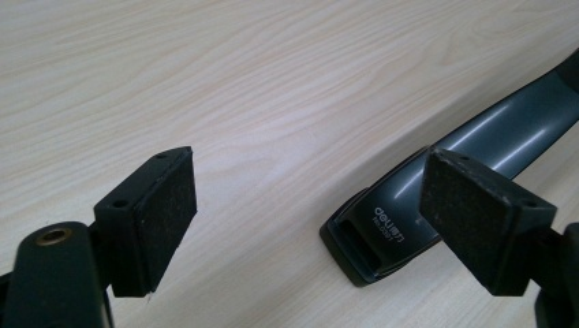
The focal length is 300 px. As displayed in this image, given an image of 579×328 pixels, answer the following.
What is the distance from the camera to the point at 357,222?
17.3cm

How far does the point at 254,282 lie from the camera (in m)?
0.179

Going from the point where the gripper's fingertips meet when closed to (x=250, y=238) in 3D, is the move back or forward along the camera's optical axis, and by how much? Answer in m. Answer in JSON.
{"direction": "forward", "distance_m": 0.079}

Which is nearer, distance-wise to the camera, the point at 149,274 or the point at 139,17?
the point at 149,274

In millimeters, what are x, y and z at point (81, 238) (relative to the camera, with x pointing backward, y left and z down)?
(-64, 46, 16)

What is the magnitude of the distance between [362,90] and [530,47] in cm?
21.9

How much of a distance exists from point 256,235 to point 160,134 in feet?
0.337

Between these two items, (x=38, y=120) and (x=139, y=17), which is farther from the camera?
(x=139, y=17)

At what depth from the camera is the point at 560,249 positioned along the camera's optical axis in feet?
0.213

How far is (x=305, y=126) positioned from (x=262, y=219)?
0.273ft

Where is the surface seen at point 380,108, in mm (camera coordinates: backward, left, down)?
(-255, -78, -48)

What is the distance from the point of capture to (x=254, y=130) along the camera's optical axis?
9.02 inches

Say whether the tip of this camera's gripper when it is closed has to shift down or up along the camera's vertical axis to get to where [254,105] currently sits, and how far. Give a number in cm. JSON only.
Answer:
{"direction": "up", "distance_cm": 4.9}

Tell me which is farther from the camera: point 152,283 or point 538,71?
point 538,71

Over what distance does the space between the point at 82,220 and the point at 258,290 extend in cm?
11.7

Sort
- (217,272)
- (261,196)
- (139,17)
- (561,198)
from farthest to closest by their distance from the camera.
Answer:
(139,17) > (561,198) > (261,196) > (217,272)

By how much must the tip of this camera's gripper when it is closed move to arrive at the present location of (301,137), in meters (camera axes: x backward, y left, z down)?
(-0.120, 0.001, -0.023)

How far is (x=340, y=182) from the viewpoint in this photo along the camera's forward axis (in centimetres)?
21.8

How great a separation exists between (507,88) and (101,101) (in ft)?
1.190

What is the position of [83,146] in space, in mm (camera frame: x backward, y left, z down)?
(-205, 143, -12)

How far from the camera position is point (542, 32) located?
339mm

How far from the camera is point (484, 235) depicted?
0.079 metres

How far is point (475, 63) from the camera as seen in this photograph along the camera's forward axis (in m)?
0.299

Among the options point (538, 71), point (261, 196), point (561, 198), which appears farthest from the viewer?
point (538, 71)

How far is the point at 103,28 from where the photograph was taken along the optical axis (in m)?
0.258

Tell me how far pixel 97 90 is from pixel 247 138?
12.3 cm

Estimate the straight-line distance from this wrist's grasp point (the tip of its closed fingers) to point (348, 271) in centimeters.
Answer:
9.9
